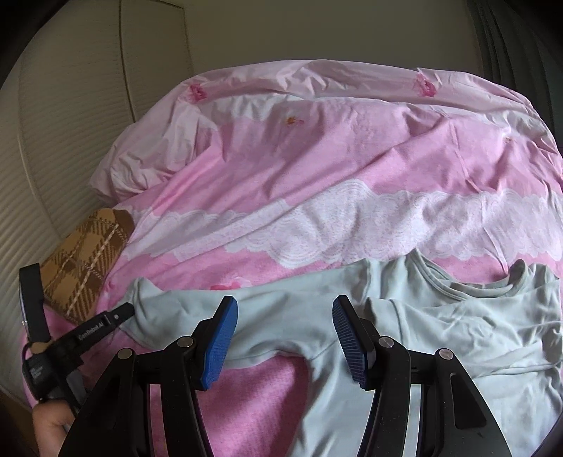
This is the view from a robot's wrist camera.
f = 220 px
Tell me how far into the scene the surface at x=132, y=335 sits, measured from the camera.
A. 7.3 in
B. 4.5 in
A
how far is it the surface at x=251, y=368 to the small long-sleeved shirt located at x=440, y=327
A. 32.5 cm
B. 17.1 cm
B
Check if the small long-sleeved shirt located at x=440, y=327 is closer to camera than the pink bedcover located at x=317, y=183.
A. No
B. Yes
B
